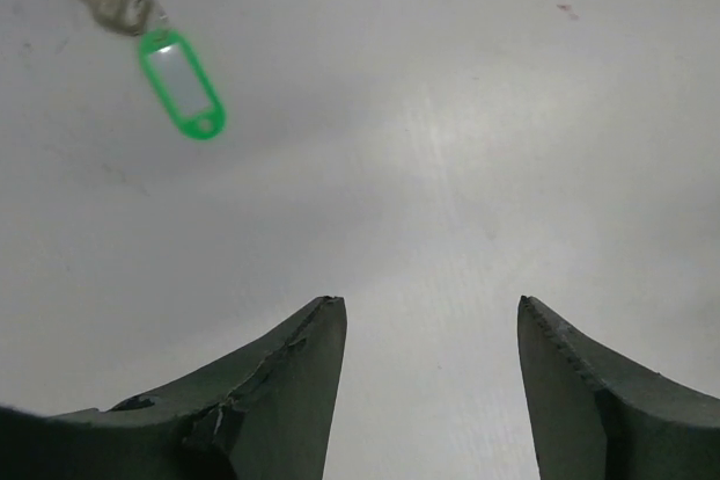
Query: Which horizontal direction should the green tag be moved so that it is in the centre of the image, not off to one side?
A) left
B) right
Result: B
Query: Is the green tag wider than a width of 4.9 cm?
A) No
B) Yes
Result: A
